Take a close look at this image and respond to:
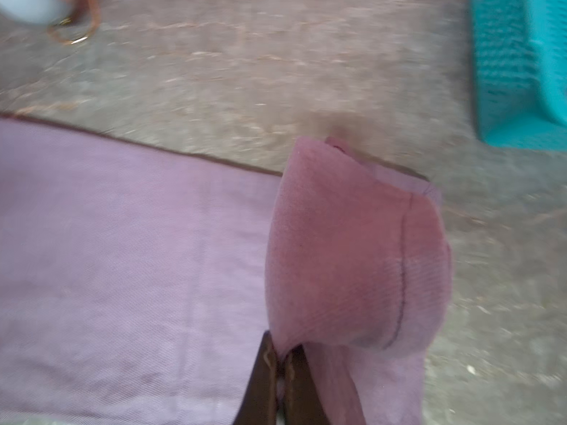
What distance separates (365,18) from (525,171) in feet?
0.798

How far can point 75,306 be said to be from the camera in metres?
0.236

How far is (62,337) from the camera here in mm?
231

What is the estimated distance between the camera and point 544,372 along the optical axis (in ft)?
0.800

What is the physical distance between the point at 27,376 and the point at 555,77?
0.493 meters

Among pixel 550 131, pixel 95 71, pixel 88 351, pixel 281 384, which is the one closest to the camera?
pixel 281 384

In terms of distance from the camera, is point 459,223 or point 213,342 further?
point 459,223

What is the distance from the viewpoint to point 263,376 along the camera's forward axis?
0.234 ft

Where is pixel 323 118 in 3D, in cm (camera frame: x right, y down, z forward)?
(4.4, -9.9, 27.5)

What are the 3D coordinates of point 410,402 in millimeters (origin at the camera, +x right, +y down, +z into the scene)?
(118, 165, 234)

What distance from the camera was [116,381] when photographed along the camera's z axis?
0.752 ft

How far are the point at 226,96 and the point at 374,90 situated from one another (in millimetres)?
171

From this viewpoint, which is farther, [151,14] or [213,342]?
[151,14]

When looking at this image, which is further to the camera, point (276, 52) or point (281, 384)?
point (276, 52)

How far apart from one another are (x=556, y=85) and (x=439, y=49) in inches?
6.18

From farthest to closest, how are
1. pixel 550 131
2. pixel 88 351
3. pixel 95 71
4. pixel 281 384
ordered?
pixel 95 71
pixel 88 351
pixel 550 131
pixel 281 384

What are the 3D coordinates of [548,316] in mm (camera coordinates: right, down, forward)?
(261, 96, 251)

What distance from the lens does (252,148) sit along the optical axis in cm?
26.8

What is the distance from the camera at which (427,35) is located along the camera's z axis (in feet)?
0.962

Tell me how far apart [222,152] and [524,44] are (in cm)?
27.7

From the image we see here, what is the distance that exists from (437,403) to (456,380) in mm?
27

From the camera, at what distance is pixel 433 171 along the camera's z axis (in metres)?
0.270

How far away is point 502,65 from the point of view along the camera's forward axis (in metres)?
0.230
